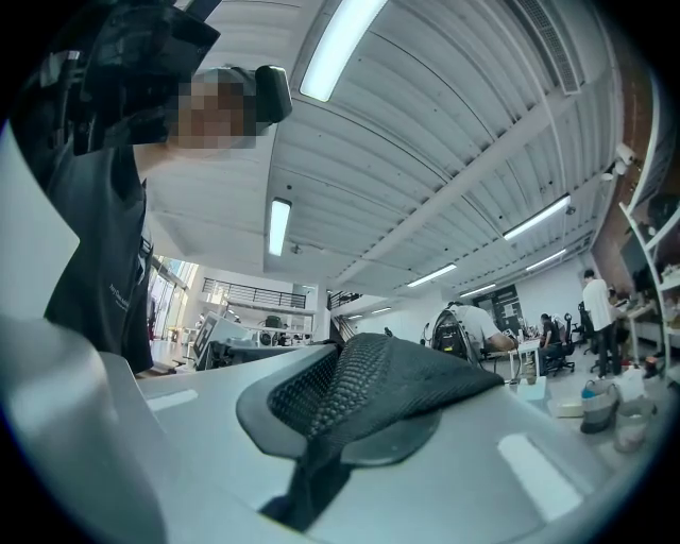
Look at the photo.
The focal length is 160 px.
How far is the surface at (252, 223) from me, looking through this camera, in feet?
Approx. 7.6 feet

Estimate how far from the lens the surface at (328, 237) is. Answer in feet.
Approx. 8.9 feet

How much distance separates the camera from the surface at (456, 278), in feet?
Approx. 14.3 feet

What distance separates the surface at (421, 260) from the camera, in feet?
Approx. 11.2 feet

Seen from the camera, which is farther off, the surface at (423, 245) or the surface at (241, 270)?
The surface at (241, 270)

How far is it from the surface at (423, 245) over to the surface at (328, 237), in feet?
Approx. 5.9 feet

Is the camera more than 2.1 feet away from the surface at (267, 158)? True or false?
True

